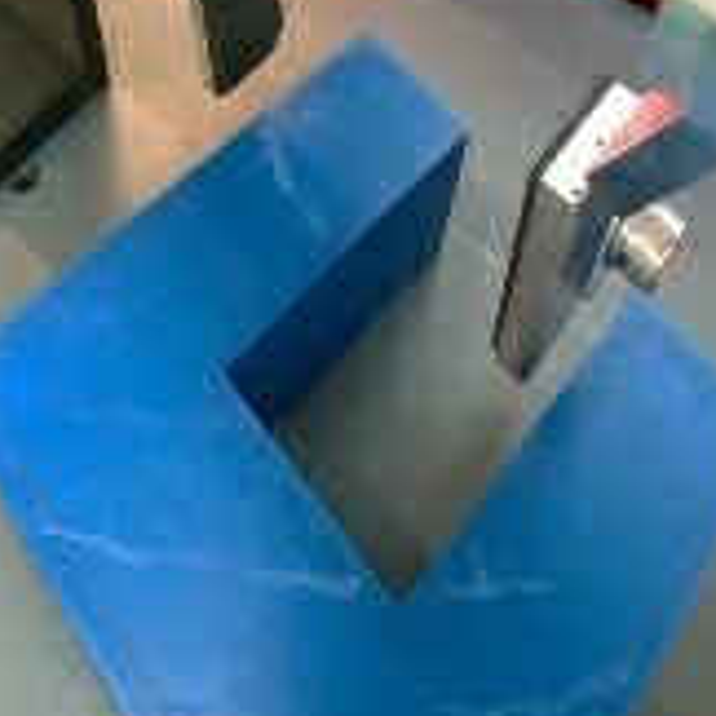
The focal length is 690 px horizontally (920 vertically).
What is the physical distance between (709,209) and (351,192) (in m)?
0.102

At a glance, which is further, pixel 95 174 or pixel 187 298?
pixel 95 174

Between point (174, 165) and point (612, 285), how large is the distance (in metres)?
0.109

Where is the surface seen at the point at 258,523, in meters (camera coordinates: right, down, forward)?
(-0.016, 0.020, 0.109)

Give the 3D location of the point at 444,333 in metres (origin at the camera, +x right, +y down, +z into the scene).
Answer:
(0.019, -0.004, 0.157)

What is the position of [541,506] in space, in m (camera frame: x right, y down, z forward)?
(0.030, 0.018, 0.115)

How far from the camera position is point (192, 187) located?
134 mm

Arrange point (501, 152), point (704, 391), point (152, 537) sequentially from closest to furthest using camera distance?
point (152, 537)
point (704, 391)
point (501, 152)

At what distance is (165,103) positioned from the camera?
17.6cm

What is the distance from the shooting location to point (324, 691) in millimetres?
100

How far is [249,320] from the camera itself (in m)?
0.123

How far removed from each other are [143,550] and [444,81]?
129 millimetres

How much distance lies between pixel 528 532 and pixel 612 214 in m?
0.040

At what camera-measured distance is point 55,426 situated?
0.112 meters

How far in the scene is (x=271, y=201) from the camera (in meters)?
0.134

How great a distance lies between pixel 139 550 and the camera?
4.14 inches

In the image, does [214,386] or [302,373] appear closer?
[214,386]

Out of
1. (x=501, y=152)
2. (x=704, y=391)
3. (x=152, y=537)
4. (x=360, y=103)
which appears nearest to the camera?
(x=152, y=537)

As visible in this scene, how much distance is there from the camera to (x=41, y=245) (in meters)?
0.155

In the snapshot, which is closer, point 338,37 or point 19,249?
point 19,249

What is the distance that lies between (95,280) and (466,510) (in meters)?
0.079

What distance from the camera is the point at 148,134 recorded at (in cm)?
17.2

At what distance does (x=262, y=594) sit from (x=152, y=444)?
1.03 inches
